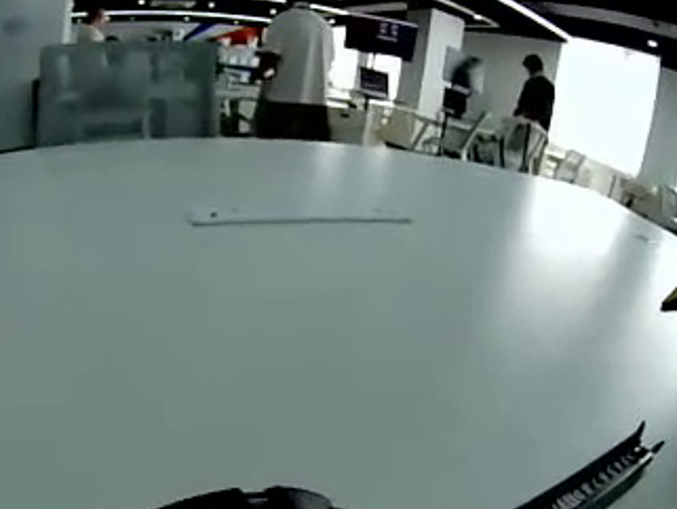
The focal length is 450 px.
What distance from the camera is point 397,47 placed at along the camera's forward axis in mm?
3306

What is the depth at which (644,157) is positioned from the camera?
4.163 meters

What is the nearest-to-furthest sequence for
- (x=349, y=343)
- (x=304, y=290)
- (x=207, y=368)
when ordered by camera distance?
(x=207, y=368), (x=349, y=343), (x=304, y=290)

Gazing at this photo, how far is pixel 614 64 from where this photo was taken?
4398mm

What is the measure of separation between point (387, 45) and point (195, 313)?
138.53 inches

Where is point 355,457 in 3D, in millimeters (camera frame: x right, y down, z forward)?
(10, 99, 205)

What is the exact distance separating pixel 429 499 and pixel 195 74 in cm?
108.2

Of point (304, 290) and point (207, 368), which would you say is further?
point (304, 290)

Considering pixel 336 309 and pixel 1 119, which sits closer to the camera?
pixel 336 309

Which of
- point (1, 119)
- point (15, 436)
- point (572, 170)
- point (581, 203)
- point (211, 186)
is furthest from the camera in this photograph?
point (572, 170)

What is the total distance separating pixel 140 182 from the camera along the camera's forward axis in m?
0.567

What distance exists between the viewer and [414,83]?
5.540m

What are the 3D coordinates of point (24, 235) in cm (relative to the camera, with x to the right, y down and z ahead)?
(-31.5, -3.1, 37.4)

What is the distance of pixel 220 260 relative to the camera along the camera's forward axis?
0.379m

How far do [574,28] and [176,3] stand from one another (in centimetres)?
533.2

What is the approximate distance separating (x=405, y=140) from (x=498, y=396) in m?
4.704

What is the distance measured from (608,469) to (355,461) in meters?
0.160

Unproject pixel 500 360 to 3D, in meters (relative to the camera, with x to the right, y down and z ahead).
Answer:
(0.121, 0.074, 0.309)

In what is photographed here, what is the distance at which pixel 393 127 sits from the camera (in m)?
4.826

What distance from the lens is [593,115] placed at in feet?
15.388

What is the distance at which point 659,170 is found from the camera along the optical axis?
4007 mm

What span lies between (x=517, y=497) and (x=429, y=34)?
20.069 feet

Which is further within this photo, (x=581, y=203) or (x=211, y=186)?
(x=581, y=203)
